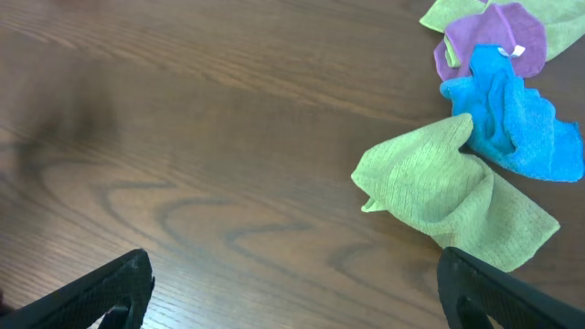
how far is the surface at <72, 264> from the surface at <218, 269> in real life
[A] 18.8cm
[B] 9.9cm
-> A
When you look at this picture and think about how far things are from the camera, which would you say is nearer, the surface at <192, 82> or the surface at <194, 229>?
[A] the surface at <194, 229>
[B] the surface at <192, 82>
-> A
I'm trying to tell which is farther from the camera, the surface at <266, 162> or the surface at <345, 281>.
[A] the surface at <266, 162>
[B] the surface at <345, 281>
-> A
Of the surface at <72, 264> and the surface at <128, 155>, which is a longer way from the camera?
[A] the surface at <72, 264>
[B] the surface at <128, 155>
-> B
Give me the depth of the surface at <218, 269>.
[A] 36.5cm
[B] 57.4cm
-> A
